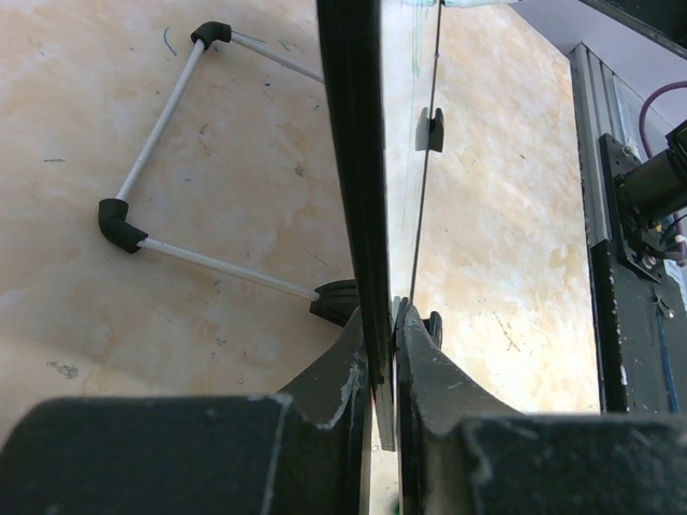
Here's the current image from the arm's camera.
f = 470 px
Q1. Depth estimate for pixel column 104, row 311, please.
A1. The depth is 7.5in.

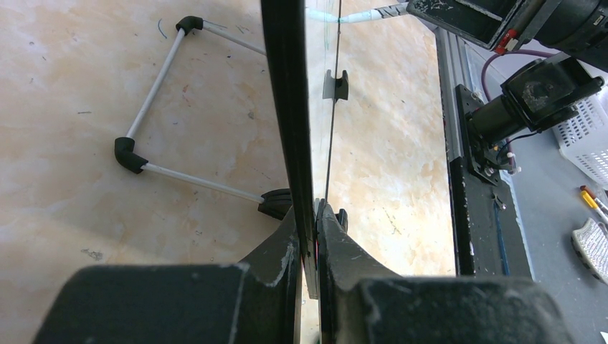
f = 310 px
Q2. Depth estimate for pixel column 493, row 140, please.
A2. The depth is 18.6in.

